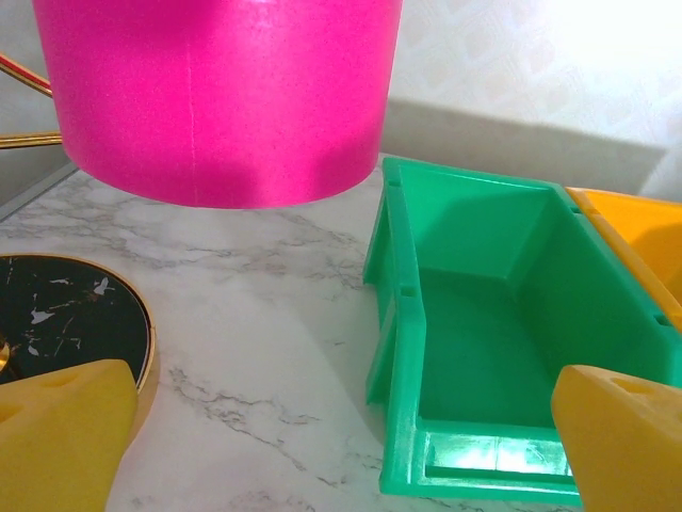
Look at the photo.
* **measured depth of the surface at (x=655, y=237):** 11.5 in.
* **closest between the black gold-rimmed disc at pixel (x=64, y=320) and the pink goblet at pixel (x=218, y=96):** The pink goblet.
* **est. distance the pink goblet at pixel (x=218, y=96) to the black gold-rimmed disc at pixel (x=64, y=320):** 7.2 in.
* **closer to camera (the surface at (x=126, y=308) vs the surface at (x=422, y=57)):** The surface at (x=126, y=308).
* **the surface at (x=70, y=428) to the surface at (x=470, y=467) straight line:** 5.6 in.
